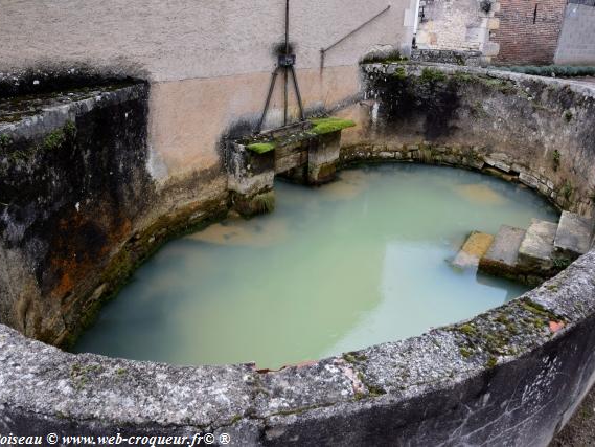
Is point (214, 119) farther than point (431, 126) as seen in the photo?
No

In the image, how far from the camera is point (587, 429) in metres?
2.99

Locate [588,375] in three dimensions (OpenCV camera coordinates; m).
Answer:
(1.58, 0.82, 2.75)

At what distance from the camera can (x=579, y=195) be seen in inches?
253

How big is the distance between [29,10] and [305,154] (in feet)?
12.3

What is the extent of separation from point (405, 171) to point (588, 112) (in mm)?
2648

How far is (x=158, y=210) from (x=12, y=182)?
2.20 m

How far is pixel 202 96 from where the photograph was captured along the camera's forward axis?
570 cm

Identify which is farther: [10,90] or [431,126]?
[431,126]

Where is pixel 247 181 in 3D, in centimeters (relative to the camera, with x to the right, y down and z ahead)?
(-60, -50, 612)

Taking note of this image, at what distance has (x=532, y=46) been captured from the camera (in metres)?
12.9

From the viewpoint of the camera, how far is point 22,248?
348cm

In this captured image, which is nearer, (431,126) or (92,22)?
(92,22)

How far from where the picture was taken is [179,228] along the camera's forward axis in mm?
5829

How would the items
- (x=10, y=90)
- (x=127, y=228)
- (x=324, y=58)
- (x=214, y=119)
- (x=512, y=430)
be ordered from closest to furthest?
(x=512, y=430), (x=10, y=90), (x=127, y=228), (x=214, y=119), (x=324, y=58)

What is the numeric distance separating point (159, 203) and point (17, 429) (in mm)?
4021

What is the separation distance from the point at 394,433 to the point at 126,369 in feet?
3.20

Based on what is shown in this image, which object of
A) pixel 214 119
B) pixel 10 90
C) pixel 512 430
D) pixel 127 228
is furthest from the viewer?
pixel 214 119

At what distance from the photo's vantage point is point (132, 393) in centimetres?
169

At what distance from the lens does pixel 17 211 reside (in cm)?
341

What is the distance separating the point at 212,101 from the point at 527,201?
4.58 meters

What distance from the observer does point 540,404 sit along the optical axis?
7.54 feet

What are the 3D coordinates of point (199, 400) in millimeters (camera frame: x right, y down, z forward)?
(-323, 581, 1679)
